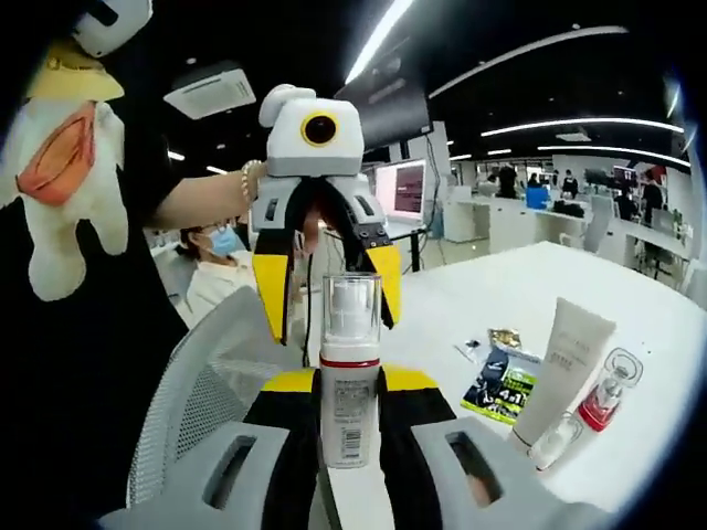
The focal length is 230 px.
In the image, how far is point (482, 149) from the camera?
428.0 centimetres

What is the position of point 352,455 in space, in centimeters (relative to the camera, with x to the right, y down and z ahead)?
(0.1, 9.7, 9.1)

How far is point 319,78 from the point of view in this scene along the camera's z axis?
7.622ft

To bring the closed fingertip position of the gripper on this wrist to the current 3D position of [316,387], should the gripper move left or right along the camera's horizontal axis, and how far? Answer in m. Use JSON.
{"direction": "left", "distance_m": 0.026}

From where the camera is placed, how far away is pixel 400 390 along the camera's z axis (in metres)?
0.081

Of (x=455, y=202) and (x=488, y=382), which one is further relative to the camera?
(x=455, y=202)

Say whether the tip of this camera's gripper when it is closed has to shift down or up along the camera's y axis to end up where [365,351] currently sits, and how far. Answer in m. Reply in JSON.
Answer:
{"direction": "up", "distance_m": 0.020}

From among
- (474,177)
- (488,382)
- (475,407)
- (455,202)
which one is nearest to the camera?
(475,407)

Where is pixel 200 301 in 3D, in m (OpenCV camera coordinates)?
(-0.478, 0.113, 0.634)

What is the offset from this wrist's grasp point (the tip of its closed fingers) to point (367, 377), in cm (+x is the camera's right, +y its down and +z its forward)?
(-0.4, -0.8, -3.5)

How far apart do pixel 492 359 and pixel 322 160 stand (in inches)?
14.78

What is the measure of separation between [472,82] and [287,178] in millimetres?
3870

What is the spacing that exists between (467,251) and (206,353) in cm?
339.9

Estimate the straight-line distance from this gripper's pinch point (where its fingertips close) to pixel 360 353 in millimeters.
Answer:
41

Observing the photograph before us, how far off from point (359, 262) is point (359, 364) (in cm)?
7.2

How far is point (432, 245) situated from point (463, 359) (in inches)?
132.77

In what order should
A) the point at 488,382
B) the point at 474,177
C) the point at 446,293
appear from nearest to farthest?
the point at 488,382 → the point at 446,293 → the point at 474,177

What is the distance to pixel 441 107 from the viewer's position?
332.4 cm

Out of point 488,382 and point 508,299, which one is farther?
point 508,299

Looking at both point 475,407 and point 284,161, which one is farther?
point 475,407

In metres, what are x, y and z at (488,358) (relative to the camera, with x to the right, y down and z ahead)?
(0.229, 0.152, 0.317)

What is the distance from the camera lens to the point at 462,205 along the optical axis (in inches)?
129.59

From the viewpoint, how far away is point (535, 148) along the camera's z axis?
3.352 m

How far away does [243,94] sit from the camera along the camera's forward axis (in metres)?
2.103

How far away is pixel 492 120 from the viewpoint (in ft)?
11.310

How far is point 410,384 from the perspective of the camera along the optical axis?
84 mm

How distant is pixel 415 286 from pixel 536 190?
2551 millimetres
